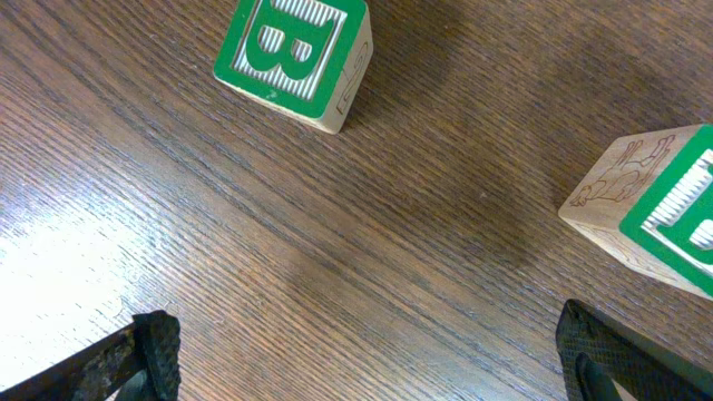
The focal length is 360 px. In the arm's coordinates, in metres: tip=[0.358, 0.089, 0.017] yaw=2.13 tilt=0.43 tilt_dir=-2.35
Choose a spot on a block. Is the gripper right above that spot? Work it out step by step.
Block: pixel (298, 49)
Where the gripper would land: (362, 300)
Offset right in the picture ≈ -0.014 m
Offset up in the picture ≈ 0.070 m
Picture right, in the arm's axes = (cos(yaw), sin(yaw)) = (cos(2.13), sin(2.13)) = (-0.531, 0.848)
Picture up, in the arm's axes = (-sin(yaw), cos(yaw)) = (-0.848, -0.531)
Move = offset right × picture right + offset up × picture up = -0.014 × (-0.531, 0.848) + 0.070 × (-0.848, -0.531) = (-0.052, -0.049) m
Target = tip + move = (0.358, 0.089) + (-0.052, -0.049) = (0.306, 0.040) m
Distance to move = √((-0.052)² + (-0.049)²) = 0.071 m
Lined up (within 0.02 m)? 0.071 ≥ 0.02, so no
